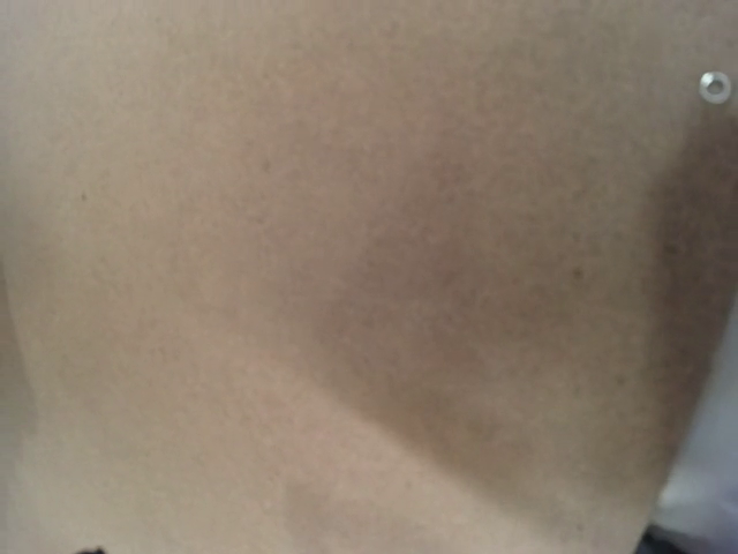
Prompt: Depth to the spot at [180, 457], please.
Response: It's about 0.158 metres away.

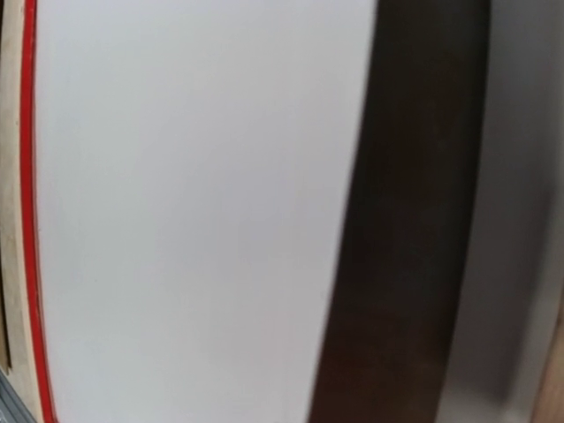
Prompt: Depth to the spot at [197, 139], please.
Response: It's about 0.175 metres away.

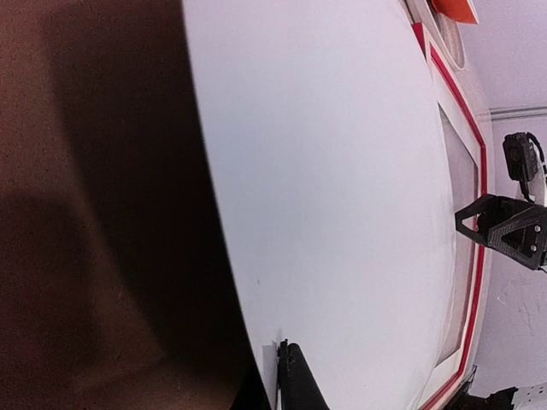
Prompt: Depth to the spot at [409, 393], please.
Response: It's about 0.257 metres away.

